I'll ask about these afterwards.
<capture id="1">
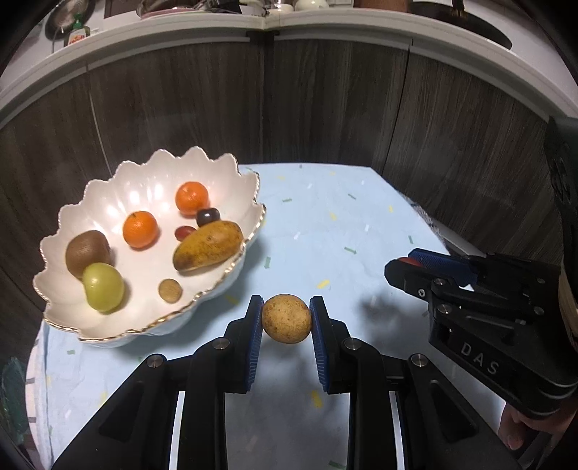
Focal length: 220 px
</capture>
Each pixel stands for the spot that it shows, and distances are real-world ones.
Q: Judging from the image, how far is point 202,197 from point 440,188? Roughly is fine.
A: My estimate is 0.42 m.
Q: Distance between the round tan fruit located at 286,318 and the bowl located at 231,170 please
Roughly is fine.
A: Straight line: 0.22 m.
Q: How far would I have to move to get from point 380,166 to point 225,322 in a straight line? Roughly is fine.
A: Estimated: 0.42 m.
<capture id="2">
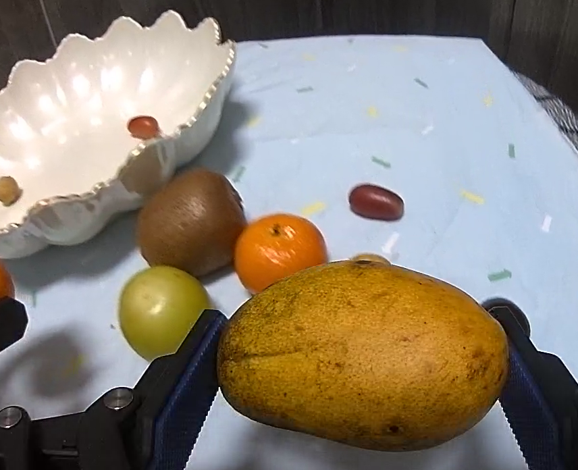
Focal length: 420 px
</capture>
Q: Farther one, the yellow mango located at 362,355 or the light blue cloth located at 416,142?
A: My answer is the light blue cloth.
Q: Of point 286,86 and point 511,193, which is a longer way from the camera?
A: It would be point 286,86.
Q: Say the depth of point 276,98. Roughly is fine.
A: That's 0.35 m.
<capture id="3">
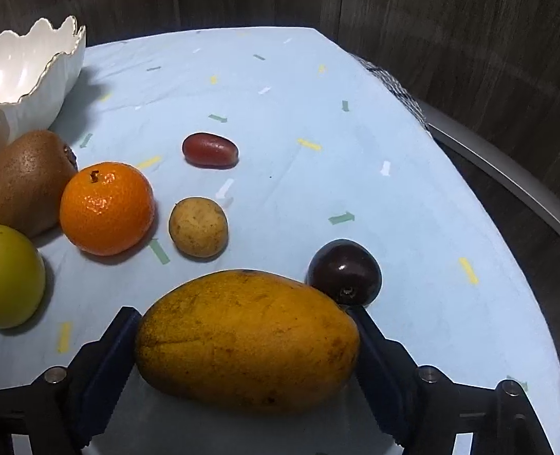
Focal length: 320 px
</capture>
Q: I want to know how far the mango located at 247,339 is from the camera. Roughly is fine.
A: Approximately 0.09 m.
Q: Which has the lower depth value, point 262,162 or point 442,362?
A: Point 442,362 sits closer.
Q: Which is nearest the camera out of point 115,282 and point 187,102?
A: Going with point 115,282.
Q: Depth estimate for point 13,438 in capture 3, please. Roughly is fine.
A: 0.07 m or so.
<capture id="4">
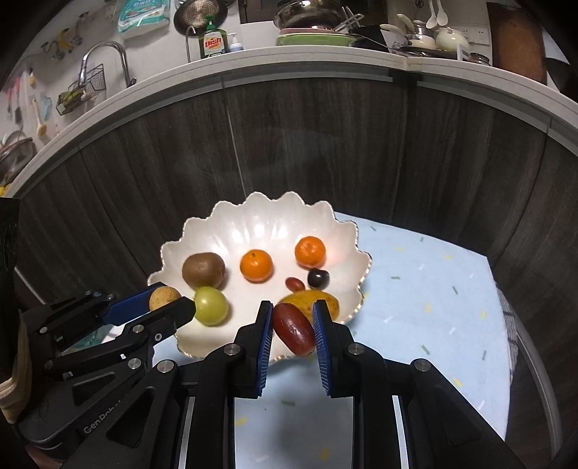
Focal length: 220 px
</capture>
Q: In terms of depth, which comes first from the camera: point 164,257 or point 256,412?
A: It's point 256,412.
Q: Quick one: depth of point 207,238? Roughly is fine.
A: 0.35 m from the camera.
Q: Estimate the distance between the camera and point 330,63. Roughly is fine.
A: Point 330,63 sits about 0.35 m away.
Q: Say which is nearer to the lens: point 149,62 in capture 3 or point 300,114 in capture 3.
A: Point 300,114 in capture 3, by the look of it.
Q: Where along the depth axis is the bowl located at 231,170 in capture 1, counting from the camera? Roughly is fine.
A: Around 0.26 m.
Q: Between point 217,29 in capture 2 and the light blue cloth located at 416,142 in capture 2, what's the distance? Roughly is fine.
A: Around 0.19 m, point to point.
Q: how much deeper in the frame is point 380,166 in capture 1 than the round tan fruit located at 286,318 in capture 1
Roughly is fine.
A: by 0.32 m
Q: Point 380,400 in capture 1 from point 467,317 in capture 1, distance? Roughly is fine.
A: The distance is about 0.05 m.
